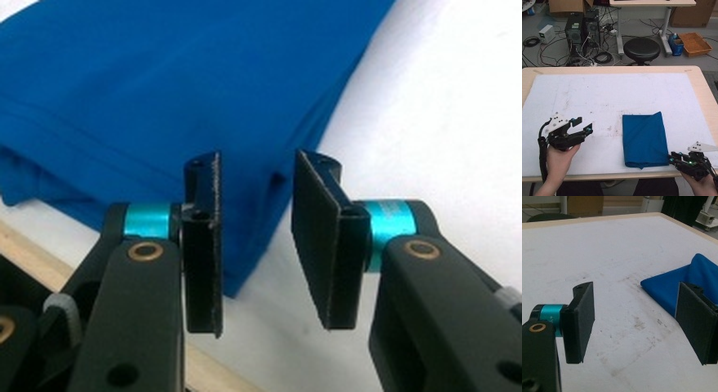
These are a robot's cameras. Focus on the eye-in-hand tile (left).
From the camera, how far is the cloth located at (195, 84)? 161 millimetres
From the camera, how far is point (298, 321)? 121 millimetres
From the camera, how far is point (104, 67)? 175 millimetres
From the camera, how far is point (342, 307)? 82 millimetres
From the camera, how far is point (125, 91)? 167 millimetres
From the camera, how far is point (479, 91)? 146 millimetres
